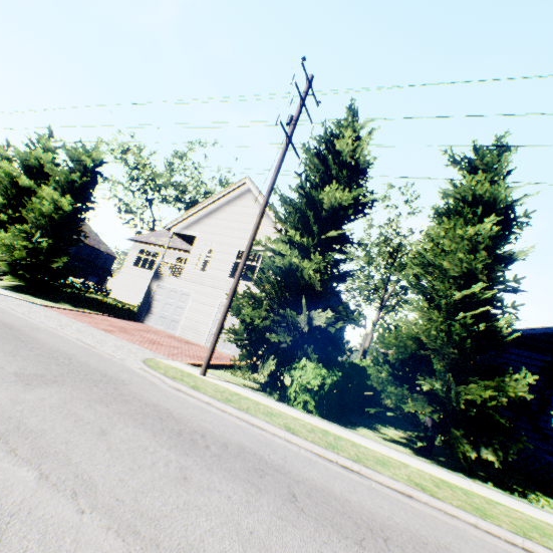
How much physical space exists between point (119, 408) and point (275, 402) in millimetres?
5429

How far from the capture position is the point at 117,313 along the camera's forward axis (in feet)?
71.9

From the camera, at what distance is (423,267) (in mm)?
11134

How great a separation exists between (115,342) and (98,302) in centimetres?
1245

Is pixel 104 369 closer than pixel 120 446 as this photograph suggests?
No

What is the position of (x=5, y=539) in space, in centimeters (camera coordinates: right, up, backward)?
(-164, -160, -197)

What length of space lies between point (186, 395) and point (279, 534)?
4902 millimetres

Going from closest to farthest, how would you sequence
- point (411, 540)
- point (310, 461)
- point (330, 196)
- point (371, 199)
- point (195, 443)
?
1. point (411, 540)
2. point (195, 443)
3. point (310, 461)
4. point (330, 196)
5. point (371, 199)

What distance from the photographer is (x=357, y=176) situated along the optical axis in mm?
13060

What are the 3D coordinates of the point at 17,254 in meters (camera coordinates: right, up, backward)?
(-14.66, 1.23, -19.05)

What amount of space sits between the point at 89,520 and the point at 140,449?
1478mm

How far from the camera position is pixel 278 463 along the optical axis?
4.77 metres

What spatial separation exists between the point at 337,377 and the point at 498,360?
7.11 metres

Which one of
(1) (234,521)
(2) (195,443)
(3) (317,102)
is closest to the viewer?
(1) (234,521)

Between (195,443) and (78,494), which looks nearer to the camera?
(78,494)

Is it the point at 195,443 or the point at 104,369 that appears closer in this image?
the point at 195,443

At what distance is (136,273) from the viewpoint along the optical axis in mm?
31067

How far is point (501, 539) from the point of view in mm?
4464

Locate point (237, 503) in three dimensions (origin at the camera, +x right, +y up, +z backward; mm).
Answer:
(-391, -2309, -3208)

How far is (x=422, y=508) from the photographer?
475 centimetres

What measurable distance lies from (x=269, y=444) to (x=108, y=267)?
2413 inches

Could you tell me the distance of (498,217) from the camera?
32.6ft

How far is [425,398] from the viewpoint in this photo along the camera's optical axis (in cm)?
886
